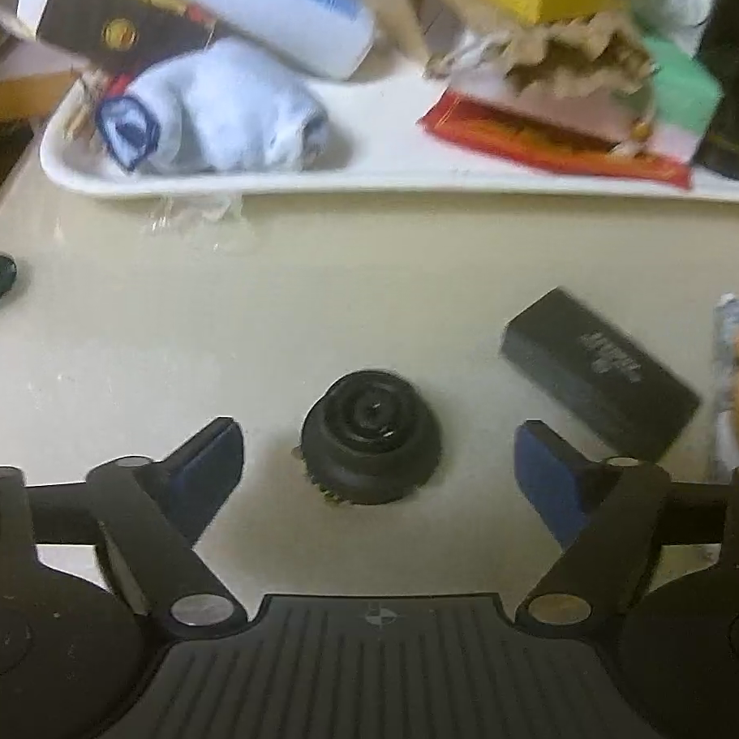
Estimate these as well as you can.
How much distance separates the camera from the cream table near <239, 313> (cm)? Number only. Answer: 21.1
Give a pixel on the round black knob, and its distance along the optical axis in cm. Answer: <371, 439>, 15.7 centimetres
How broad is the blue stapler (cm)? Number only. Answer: blue stapler not visible
